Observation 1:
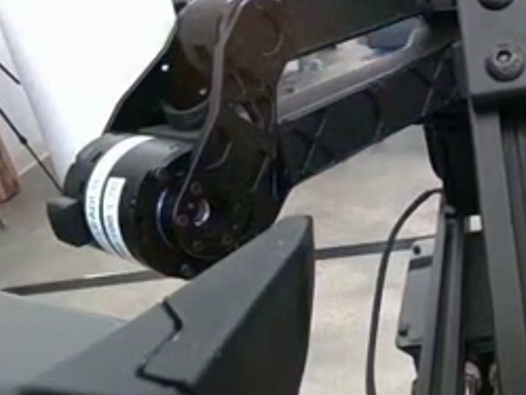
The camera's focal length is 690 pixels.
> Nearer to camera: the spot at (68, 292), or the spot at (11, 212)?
The spot at (68, 292).
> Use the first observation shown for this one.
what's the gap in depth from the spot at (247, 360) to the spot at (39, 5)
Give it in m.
2.87 m.
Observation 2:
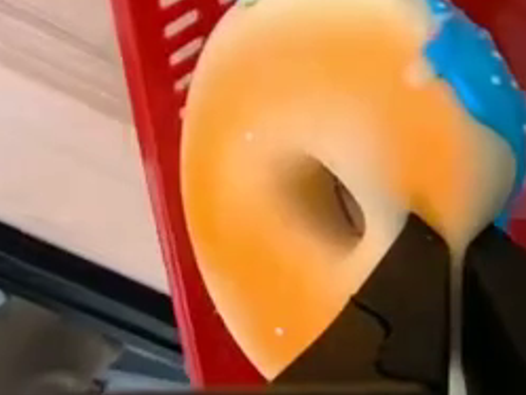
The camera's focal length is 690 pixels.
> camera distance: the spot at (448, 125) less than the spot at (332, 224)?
Yep.
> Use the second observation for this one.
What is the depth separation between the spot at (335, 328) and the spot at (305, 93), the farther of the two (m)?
0.04 m.
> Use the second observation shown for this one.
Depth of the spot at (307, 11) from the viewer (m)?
0.11 m.
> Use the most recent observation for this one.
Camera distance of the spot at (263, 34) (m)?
0.11 m.
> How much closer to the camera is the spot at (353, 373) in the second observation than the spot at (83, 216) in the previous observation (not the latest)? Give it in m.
0.26 m.
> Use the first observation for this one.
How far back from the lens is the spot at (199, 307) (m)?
0.08 m.
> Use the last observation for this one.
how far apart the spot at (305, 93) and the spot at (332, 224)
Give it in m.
0.03 m.
